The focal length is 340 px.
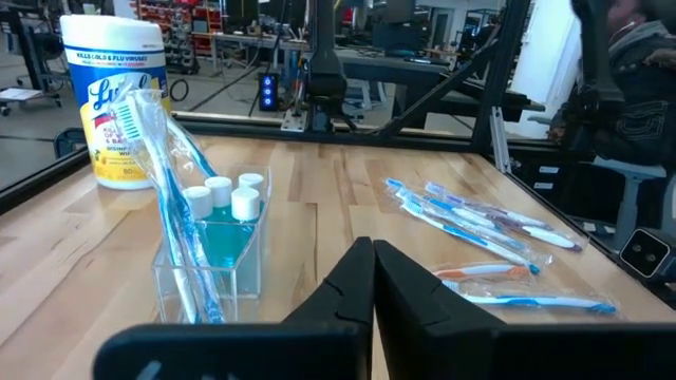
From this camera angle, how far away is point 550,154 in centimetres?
77.2

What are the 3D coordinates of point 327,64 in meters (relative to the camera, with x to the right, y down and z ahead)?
(-0.026, -0.252, 0.671)

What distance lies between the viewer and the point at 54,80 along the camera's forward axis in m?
3.02

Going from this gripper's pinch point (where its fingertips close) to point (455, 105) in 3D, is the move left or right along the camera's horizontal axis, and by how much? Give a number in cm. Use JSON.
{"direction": "right", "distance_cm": 24.7}

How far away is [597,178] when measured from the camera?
0.79m

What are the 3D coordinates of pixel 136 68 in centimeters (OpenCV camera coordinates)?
(-24.8, -15.2, 41.2)

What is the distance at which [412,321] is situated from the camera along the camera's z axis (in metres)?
0.06

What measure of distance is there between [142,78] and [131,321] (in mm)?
297

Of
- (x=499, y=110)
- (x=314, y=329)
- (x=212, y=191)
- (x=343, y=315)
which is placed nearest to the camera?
(x=314, y=329)

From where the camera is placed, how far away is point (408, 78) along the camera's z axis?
0.87 metres

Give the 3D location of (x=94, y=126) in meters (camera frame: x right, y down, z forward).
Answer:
(-0.304, -0.083, 0.418)

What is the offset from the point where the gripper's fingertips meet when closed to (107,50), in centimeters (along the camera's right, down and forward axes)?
(-27.8, -18.3, 27.9)

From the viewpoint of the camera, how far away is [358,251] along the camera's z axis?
9.6cm

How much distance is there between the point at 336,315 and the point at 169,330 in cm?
3.2

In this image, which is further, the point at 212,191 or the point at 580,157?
the point at 580,157

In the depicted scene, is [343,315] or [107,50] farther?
[107,50]

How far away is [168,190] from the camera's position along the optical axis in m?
0.24

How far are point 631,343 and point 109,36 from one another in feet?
1.62

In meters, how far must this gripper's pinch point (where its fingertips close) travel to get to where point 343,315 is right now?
0.05

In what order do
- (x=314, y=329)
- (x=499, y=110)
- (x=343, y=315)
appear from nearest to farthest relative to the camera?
(x=314, y=329)
(x=343, y=315)
(x=499, y=110)

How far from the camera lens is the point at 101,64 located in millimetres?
393

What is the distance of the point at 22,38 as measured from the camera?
3.14 metres

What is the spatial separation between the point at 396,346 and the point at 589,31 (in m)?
0.90

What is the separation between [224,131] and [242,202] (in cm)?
43.5

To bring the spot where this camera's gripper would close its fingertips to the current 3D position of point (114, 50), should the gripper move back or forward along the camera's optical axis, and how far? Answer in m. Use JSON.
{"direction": "forward", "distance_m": 0.282}

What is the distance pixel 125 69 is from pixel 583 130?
2.890 ft

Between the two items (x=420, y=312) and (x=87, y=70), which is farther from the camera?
(x=87, y=70)
